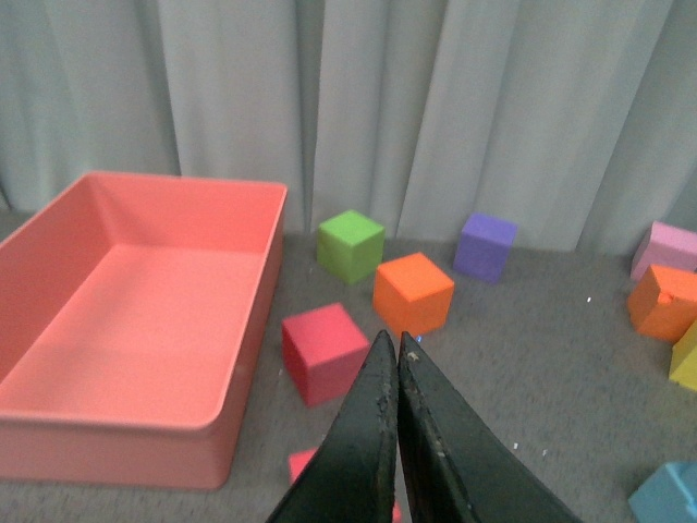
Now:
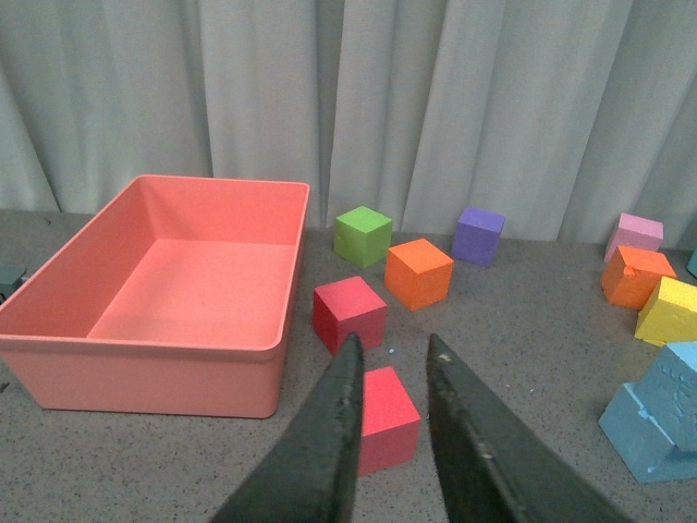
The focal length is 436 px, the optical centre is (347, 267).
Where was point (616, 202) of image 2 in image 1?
[648, 207]
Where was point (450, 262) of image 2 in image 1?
[450, 284]
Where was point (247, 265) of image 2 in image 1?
[215, 279]
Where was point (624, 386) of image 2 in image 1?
[666, 466]
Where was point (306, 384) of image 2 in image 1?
[268, 440]
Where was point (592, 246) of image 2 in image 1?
[617, 259]
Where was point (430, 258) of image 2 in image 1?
[426, 280]
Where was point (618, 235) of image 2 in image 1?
[649, 249]
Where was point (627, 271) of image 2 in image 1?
[663, 299]
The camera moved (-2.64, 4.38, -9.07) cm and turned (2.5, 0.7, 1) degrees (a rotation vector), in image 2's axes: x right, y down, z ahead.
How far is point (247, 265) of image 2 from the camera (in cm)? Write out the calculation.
Same point in image 1: (215, 279)
Lens distortion: small
Without the rotation = (215, 279) rotated by (-2.5, -0.7, -1) degrees = (209, 301)
Disparity in x = 209 − 247 = -38 px
Pixels from centre = 209 − 347 = -138 px
Depth = (focal length × move right − pixels from centre × move ahead) / disparity = (436 × (-2.64) − (-138) × (-9.07)) / (-38) = (-1151.04 − 1251.66) / (-38) = -2402.7 / (-38) = 63.2 cm
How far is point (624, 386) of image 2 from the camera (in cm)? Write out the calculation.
Same point in image 1: (666, 466)
Lens distortion: small
Without the rotation = (666, 466) rotated by (-2.5, -0.7, -1) degrees = (668, 482)
Disparity in y = 482 − 386 = 96 px
Pixels from centre = 482 − 267 = 215 px
Depth = (focal length × move down − pixels from centre × move ahead) / disparity = (436 × 4.38 − 215 × (-9.07)) / 96 = (1909.68 − (-1950.05)) / 96 = 3859.73 / 96 = 40.2 cm
